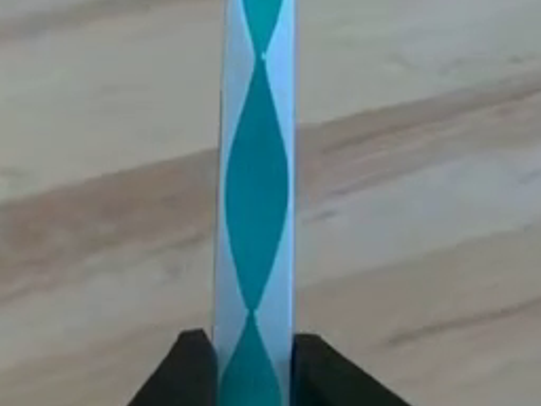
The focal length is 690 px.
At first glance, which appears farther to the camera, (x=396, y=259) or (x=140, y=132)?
(x=396, y=259)

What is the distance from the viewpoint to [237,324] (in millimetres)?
94

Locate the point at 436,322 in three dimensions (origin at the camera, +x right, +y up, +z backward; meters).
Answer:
(0.052, -0.038, -0.224)

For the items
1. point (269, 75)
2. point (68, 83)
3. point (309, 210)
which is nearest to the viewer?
point (269, 75)

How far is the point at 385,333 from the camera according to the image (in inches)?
8.67

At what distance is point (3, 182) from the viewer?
0.188 meters

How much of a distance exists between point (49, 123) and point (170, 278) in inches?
2.24

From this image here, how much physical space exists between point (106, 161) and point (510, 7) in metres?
0.132

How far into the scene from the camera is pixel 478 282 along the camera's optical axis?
0.227m

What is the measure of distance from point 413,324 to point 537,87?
8.4cm

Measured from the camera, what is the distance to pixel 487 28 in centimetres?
22.1

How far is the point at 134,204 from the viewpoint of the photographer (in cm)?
19.8

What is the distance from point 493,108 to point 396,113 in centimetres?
3.2

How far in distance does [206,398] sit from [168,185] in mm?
125

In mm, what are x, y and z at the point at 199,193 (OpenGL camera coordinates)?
(-21, 3, -202)

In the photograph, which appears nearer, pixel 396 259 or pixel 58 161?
pixel 58 161

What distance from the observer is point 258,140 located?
0.094 metres

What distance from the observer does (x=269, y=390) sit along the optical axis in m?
0.094

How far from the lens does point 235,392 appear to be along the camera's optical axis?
93mm

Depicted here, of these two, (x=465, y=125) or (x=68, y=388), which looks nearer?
(x=68, y=388)

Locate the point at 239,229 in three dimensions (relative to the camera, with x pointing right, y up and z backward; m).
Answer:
(-0.004, -0.004, -0.094)

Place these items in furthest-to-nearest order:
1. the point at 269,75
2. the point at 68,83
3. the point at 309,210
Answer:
the point at 309,210 > the point at 68,83 > the point at 269,75

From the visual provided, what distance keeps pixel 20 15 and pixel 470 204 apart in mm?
147
